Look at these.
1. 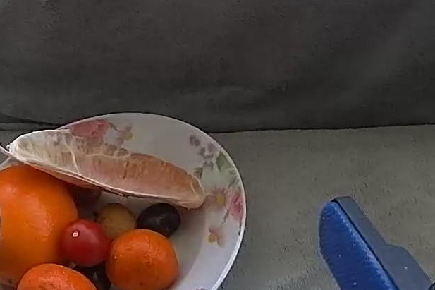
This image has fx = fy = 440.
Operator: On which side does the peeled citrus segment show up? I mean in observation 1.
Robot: Left
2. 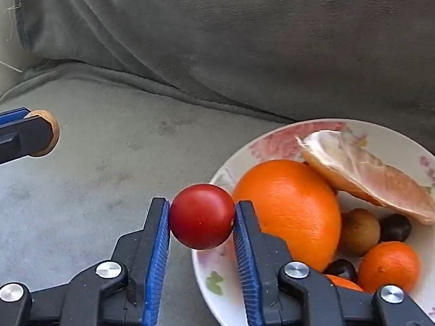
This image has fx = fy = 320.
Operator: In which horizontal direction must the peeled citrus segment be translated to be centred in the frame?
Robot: Left
